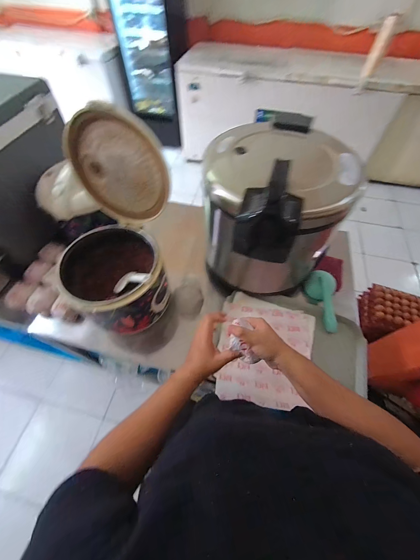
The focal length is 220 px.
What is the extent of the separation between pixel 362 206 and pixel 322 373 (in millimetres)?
2450

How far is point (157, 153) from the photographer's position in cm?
46.8

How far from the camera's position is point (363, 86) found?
1.746m

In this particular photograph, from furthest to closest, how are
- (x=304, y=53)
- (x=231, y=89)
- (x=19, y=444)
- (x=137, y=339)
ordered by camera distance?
1. (x=231, y=89)
2. (x=304, y=53)
3. (x=19, y=444)
4. (x=137, y=339)

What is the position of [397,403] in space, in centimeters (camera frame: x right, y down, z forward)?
(106.5, 70.2, 125.3)

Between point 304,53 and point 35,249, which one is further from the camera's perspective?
point 304,53

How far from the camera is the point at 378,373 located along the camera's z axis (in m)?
1.364

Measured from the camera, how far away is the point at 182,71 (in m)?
1.941

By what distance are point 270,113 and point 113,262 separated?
209.3cm

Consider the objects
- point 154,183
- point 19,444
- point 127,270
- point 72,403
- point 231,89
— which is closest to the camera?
point 154,183

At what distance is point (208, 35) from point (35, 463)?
3.374 meters

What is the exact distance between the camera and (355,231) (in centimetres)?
185.3

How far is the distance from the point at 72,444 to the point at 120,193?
1677 millimetres

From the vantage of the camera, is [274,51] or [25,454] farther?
[274,51]

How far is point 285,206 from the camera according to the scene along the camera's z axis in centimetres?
38.3

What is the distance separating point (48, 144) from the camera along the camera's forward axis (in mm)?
706

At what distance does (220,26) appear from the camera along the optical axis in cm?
186.8

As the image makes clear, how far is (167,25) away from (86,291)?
8.278ft

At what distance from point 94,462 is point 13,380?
5.143 ft

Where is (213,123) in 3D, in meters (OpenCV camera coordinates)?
(0.041, -1.594, 2.248)

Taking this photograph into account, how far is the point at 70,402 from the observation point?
1.476 metres

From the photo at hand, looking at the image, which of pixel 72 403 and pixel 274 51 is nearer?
pixel 72 403

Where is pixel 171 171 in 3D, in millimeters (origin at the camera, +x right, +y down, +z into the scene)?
(-450, -1287, 2609)
